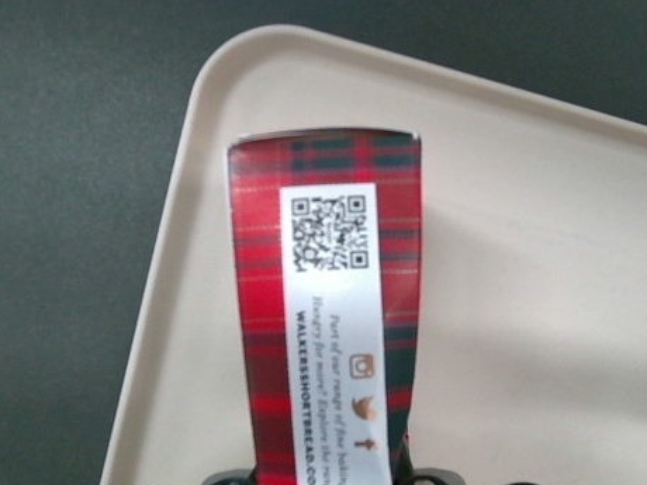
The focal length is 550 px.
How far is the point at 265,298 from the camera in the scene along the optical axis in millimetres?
114

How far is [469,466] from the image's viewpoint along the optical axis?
0.216 meters

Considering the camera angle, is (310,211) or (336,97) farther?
(336,97)

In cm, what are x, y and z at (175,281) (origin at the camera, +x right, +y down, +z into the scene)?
(-5.7, 1.5, 21.7)

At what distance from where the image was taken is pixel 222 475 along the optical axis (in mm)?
123

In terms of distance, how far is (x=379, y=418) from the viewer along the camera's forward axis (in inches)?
4.44

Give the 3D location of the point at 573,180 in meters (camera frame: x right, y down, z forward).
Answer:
(0.104, -0.026, 0.219)

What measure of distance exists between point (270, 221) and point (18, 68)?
0.161 meters

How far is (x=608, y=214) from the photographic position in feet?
0.718

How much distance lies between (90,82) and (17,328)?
0.098 metres

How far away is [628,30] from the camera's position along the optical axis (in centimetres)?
22.2

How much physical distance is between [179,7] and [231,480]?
178mm

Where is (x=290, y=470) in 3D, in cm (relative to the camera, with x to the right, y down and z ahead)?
(-0.7, 4.9, 11.6)

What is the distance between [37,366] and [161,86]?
0.118m

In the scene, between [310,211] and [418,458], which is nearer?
[310,211]

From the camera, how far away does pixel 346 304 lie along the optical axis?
0.363 ft

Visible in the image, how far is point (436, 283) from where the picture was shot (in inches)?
8.56

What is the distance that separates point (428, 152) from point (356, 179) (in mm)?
118

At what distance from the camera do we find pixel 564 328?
21.8cm

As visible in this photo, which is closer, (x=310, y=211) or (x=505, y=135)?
(x=310, y=211)
